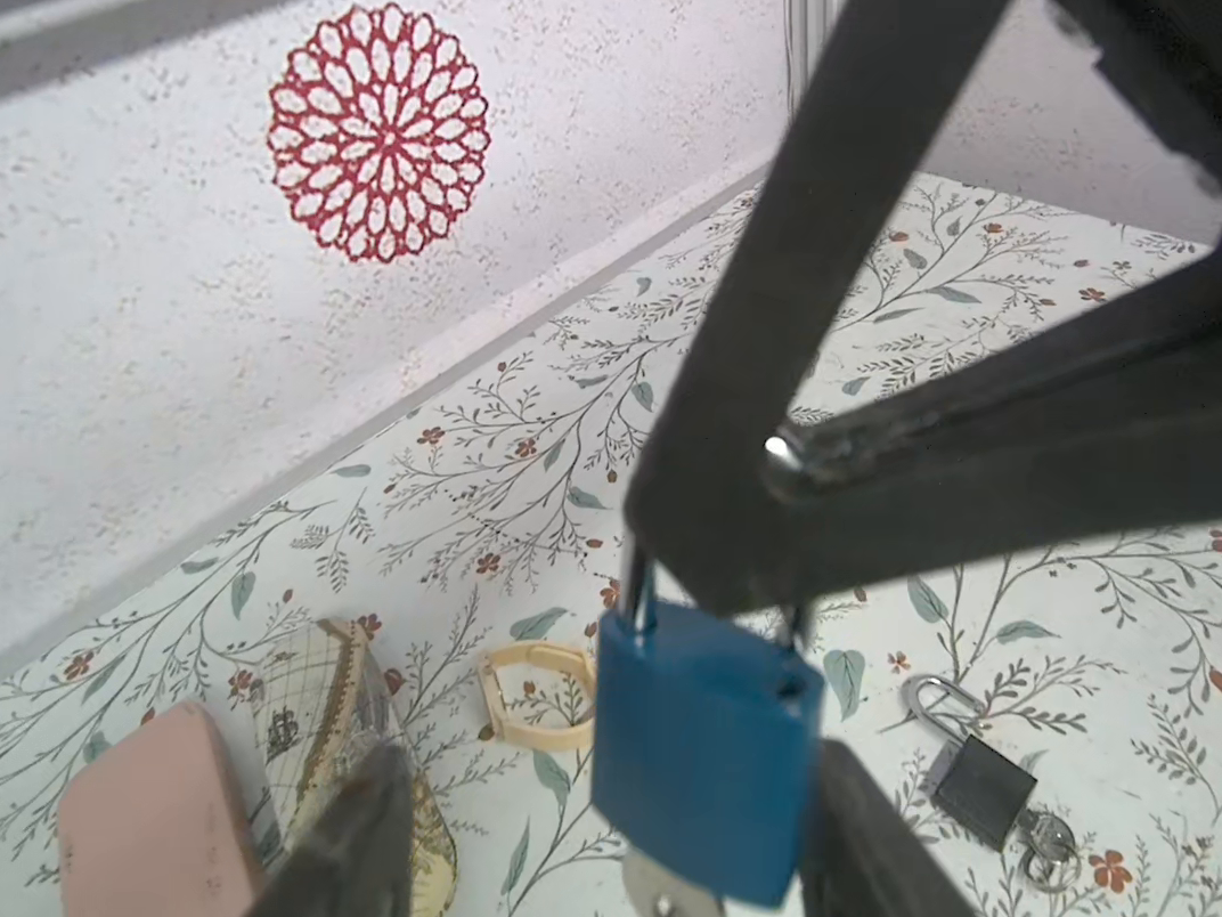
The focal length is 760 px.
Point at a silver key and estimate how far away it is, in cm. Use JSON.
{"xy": [669, 902], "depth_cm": 8.8}
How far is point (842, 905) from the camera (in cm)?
7.9
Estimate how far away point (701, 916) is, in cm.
8.6
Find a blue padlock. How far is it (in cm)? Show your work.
Pixel: (698, 771)
Edges: (595, 735), (812, 769)
Size in pixels = √((812 - 595)² + (769 - 735)²) = 220 px
Actual size ≈ 2.4 cm
Distance from the camera = focal length × actual size / size in pixels = 760 × 2.4 / 220 = 8.3 cm
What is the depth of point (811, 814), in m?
0.083
